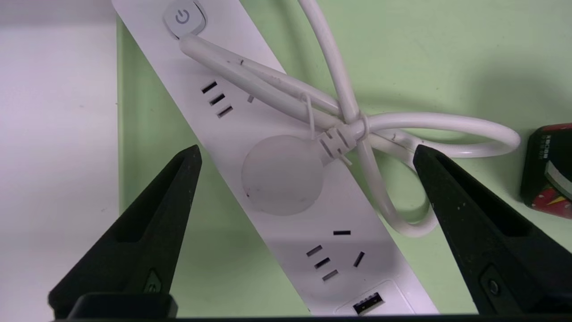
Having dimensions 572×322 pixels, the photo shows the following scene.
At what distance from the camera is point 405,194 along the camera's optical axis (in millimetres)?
152

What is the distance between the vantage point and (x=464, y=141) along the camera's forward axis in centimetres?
15.0

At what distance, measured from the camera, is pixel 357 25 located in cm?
15.2

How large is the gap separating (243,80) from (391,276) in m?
0.10

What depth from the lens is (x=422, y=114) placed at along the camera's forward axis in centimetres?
11.7

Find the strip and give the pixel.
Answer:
[286, 215]

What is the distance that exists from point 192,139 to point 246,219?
54mm

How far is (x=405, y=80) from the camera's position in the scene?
151mm

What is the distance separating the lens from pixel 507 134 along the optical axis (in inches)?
5.04

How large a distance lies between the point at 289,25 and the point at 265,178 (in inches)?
3.60

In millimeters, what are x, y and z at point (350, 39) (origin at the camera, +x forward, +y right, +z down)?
(153, 34, -66)

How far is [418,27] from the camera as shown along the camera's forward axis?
0.15 metres

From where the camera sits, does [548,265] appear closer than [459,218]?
Yes

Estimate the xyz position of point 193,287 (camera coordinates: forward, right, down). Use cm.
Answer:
(16.3, -5.2, 7.1)

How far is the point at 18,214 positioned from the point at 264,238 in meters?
0.16

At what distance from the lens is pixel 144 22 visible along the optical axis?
129mm

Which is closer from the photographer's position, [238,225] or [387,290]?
[387,290]

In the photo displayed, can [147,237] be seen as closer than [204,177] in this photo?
Yes
